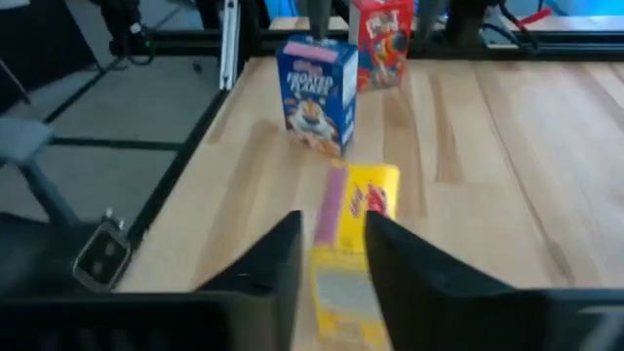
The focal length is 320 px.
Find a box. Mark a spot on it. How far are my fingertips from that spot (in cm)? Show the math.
Where the fingertips would meet: at (341, 227), depth ≈ 10.9 cm
Box: at (317, 64), depth ≈ 29.9 cm
Forward = object depth − fingertip depth = 29.9 − 10.9 = 19.0 cm
Right of the fingertips ≈ -0.4 cm
Down from the fingertips ≈ -12.1 cm
Distance = √(forward² + right² + down²) = √(19.0² + (-0.4)² + (-12.1)²) = 22.5 cm
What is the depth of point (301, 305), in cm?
25.4
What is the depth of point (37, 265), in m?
0.242
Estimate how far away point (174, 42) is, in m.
0.599
